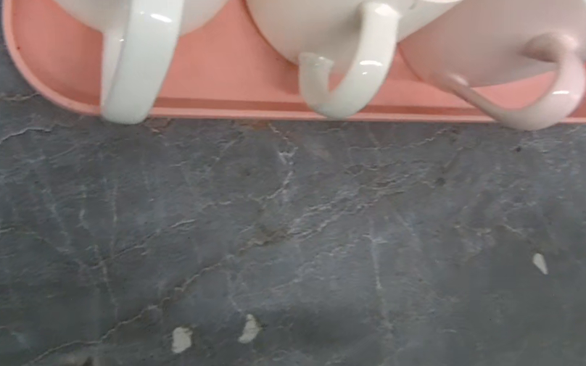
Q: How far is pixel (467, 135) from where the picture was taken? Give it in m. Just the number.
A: 0.298
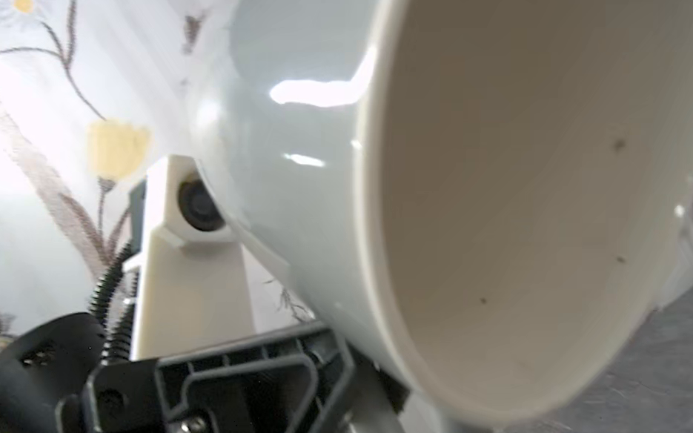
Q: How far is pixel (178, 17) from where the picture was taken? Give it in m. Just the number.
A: 0.689
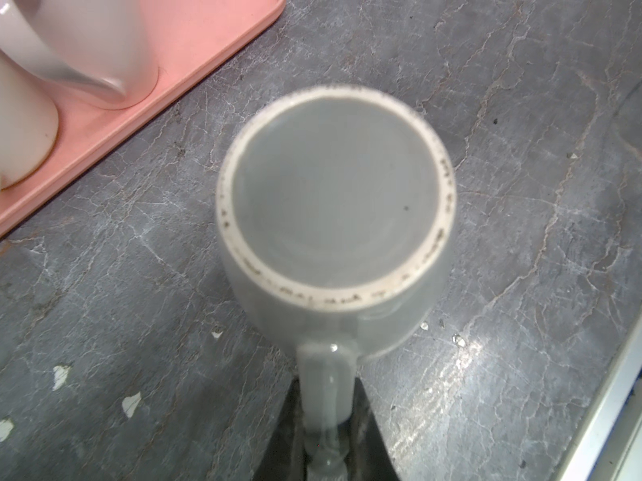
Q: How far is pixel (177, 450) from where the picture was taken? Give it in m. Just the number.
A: 0.132
